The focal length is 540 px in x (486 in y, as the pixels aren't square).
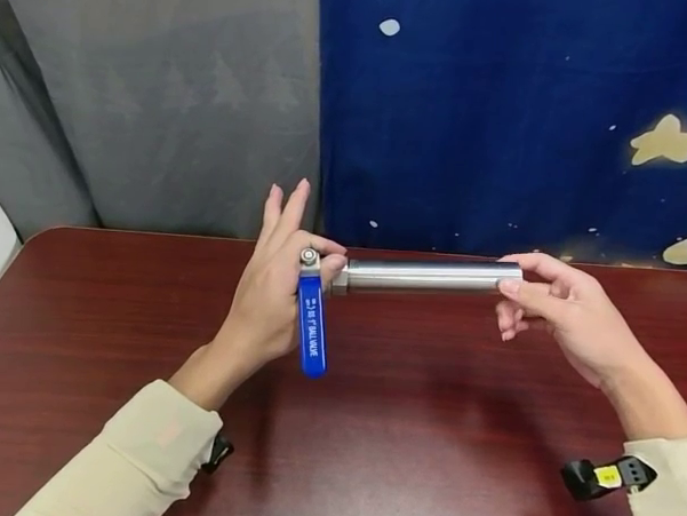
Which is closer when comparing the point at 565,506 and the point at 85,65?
the point at 565,506

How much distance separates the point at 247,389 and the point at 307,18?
1.337 ft

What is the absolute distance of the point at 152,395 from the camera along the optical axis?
1.223 ft

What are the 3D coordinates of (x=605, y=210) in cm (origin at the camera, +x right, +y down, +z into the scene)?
(32.3, -6.6, 67.9)

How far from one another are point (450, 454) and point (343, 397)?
0.388 feet

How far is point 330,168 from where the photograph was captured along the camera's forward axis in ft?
2.052

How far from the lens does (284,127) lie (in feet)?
1.922

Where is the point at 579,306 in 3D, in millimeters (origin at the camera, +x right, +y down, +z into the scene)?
(175, 40, 411)

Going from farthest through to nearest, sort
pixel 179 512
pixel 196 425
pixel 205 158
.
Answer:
pixel 205 158 > pixel 179 512 > pixel 196 425

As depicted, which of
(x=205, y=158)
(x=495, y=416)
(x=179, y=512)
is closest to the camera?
(x=179, y=512)

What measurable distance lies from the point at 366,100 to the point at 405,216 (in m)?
0.187

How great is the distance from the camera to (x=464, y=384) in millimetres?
582

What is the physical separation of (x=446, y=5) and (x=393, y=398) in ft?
1.384

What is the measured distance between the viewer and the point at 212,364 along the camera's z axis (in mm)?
397

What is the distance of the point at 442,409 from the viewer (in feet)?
1.844

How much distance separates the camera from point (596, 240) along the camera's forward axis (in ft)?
2.363

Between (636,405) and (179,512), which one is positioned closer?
(636,405)

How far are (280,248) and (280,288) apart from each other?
38mm

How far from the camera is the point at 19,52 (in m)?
0.628

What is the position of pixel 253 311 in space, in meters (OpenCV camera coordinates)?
(-0.068, 0.044, 0.402)

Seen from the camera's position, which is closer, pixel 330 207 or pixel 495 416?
pixel 495 416

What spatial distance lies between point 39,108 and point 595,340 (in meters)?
0.656

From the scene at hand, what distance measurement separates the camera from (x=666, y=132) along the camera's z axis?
0.587m
